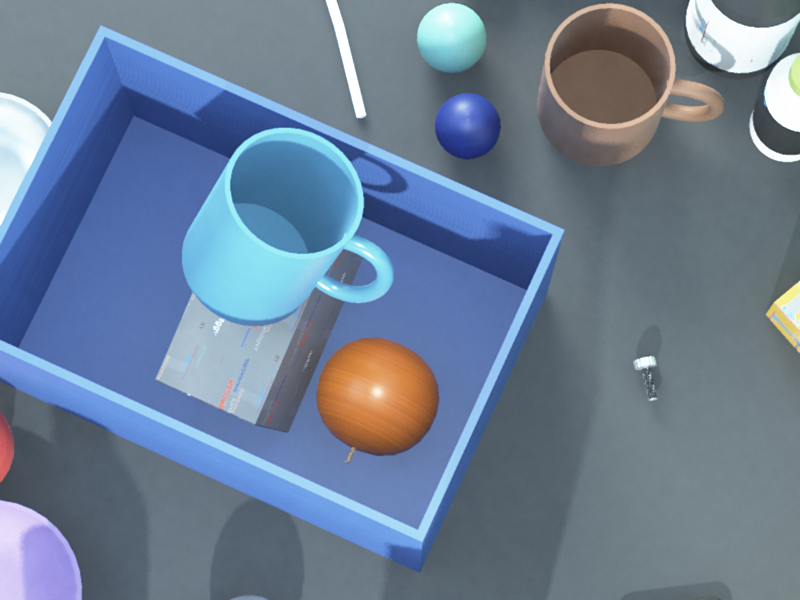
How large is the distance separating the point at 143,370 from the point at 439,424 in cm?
19.3

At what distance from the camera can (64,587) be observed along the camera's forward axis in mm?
1575

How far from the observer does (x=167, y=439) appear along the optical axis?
4.939 feet

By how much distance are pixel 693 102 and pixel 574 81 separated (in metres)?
0.080

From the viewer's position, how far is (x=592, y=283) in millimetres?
1631

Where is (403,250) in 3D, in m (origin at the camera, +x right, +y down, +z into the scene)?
(0.002, -0.032, 1.632)

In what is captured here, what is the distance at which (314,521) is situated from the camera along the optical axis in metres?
1.578

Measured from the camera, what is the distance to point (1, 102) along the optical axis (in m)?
1.632

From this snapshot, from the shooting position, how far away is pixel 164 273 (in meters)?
1.629

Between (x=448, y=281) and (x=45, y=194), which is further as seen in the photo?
(x=448, y=281)

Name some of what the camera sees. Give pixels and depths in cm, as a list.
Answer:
- mug (288, 214): 152.7 cm
- bolt (647, 375): 160.8 cm

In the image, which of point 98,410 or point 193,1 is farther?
point 193,1

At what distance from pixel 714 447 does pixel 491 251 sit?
7.65 inches

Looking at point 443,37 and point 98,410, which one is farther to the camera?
point 443,37

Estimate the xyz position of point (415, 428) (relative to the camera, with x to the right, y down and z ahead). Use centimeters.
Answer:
(1.0, 7.9, 154.9)

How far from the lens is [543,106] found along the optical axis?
5.294 feet

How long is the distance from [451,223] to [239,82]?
0.202m

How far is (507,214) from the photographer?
4.810 feet
